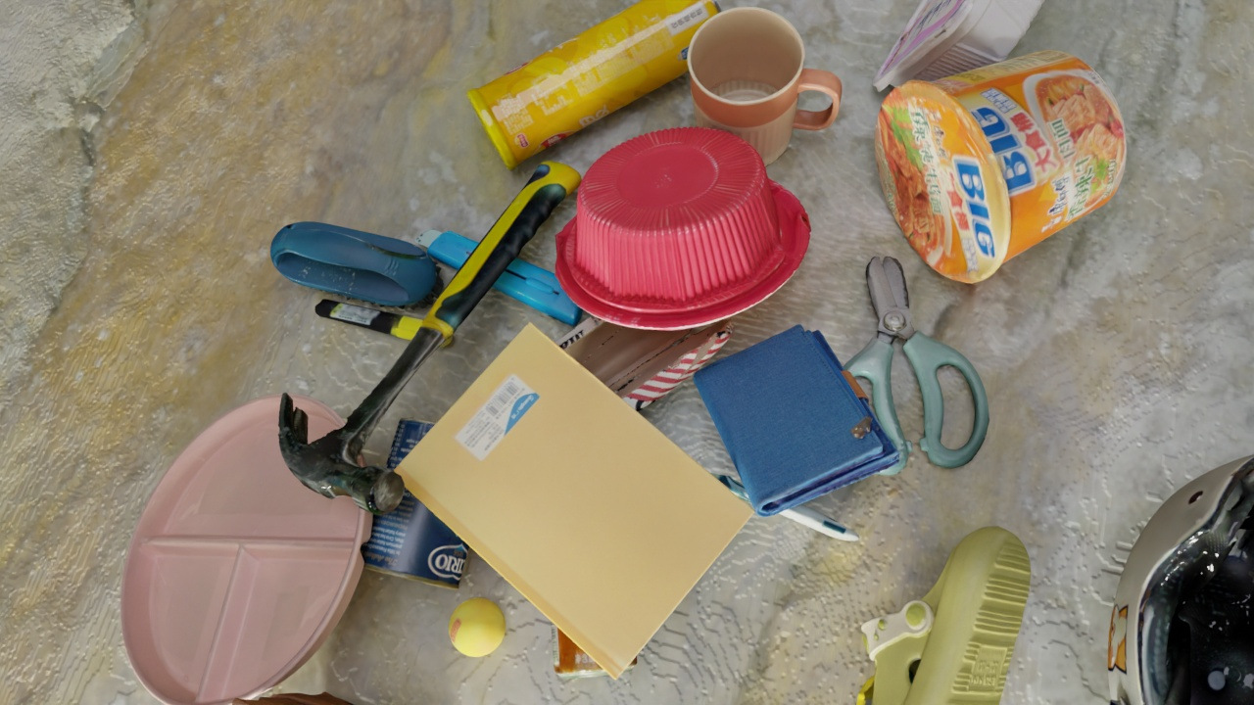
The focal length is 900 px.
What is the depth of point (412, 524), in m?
0.616
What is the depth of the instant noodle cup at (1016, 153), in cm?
64.2
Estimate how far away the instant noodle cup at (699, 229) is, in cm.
65.6
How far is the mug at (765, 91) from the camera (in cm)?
69.5
